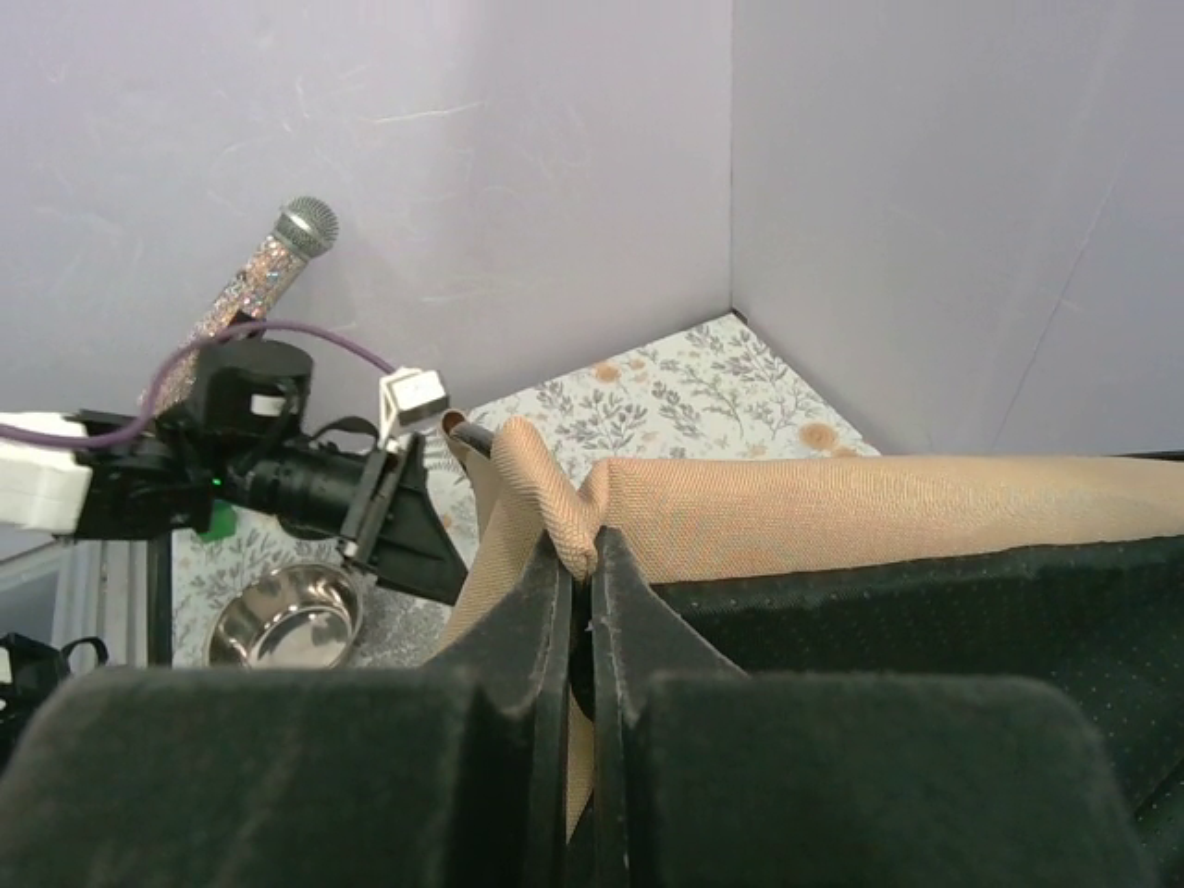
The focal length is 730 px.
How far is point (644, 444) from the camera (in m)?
0.785
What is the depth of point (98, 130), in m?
0.571
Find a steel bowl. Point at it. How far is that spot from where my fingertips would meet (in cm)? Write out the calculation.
Where the fingertips would meet: at (585, 545), depth ≈ 14.9 cm
Steel bowl: at (298, 618), depth ≈ 67.0 cm
Forward = object depth - fingertip depth = 67.0 - 14.9 = 52.1 cm
Right of the fingertips ≈ -27.1 cm
Down from the fingertips ≈ 13.5 cm
Total distance = sqrt(forward^2 + right^2 + down^2) = sqrt(52.1^2 + (-27.1)^2 + 13.5^2) = 60.3 cm
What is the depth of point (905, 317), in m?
0.657
